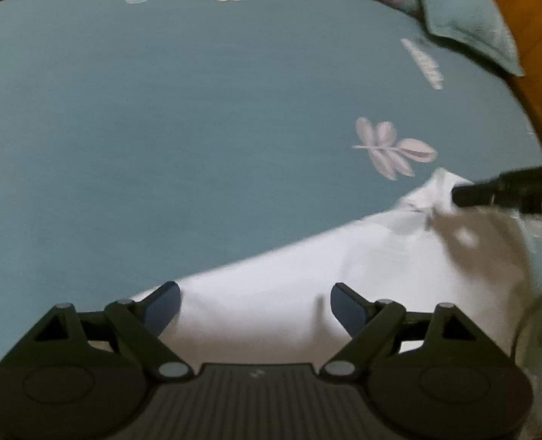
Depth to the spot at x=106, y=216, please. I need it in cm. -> 18.4 cm.
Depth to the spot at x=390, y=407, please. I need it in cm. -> 4.9 cm.
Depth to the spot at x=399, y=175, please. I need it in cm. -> 27.4 cm.
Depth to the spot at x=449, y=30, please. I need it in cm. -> 43.4 cm.
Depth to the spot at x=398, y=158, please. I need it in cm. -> 28.1 cm.
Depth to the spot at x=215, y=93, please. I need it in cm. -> 24.8 cm.
